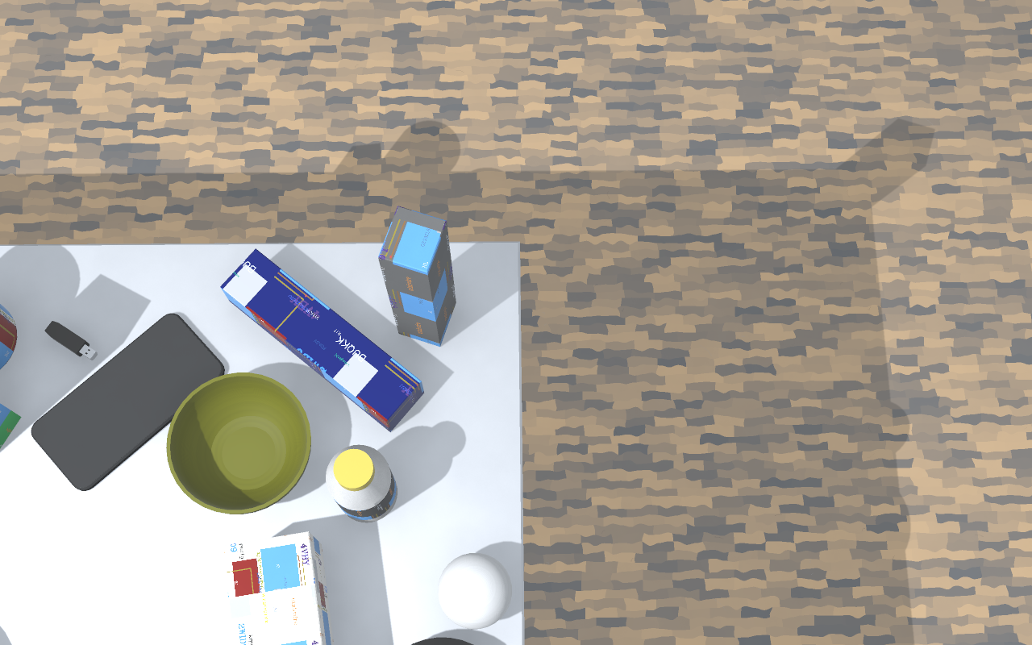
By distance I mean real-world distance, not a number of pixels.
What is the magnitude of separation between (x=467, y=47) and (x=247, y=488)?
4.230 ft

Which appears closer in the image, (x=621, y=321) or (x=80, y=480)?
(x=80, y=480)

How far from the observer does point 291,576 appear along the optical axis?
0.985 metres

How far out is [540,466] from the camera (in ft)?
6.535

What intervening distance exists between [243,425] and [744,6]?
4.737 feet

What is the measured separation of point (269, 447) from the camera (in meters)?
1.085

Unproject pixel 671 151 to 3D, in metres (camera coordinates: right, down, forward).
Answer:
(0.257, -0.283, 2.150)

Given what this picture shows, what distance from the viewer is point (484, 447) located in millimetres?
1091

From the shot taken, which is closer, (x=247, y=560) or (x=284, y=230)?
(x=247, y=560)

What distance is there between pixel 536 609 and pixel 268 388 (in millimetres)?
962

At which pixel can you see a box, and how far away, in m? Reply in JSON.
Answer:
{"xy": [418, 275], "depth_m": 0.946}

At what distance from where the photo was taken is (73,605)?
1.050 meters

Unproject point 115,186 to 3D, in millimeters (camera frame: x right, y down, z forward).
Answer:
(-654, -222, 2124)

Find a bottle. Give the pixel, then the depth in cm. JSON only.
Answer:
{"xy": [361, 483], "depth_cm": 97.5}

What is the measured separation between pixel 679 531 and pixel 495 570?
0.996m

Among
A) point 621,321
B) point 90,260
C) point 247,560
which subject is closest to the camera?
point 247,560

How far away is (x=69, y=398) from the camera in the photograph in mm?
1092

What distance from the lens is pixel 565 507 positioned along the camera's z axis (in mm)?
1973

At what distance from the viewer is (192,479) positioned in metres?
1.057
